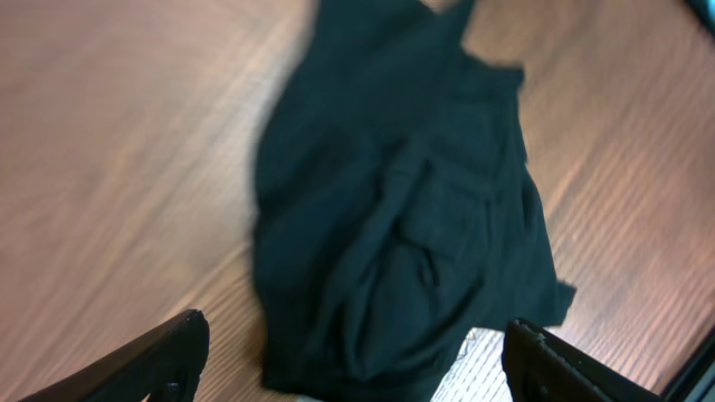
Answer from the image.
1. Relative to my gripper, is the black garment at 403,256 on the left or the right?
right
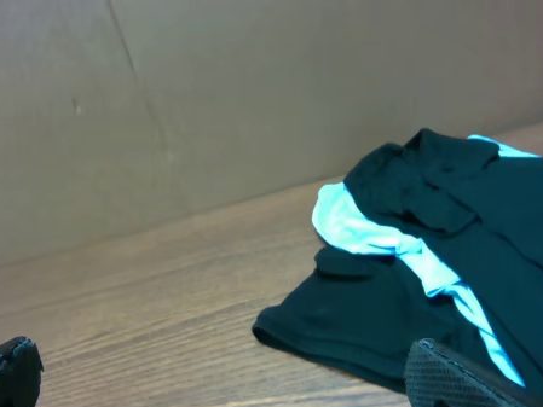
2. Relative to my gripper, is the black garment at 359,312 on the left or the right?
right
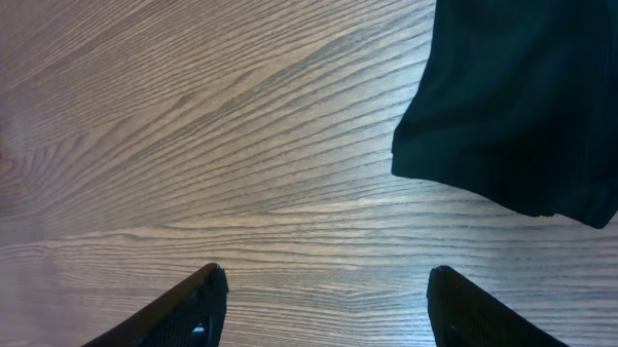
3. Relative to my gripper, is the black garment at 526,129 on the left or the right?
right
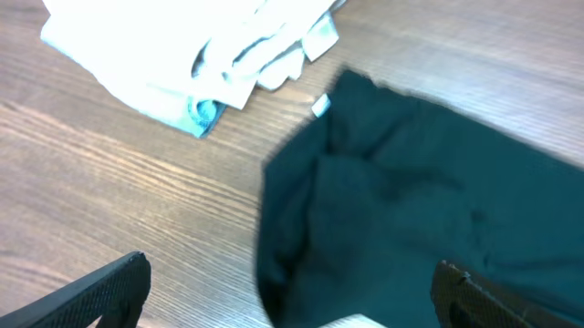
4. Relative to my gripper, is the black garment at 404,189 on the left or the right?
right
